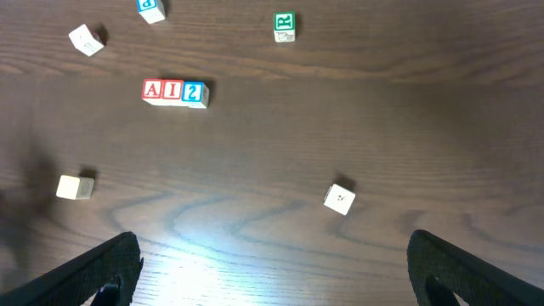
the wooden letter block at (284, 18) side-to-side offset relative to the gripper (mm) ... 19 to the right
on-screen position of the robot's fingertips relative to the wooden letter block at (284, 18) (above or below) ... below
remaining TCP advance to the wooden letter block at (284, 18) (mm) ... 363
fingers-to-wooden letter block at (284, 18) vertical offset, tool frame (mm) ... 82 up
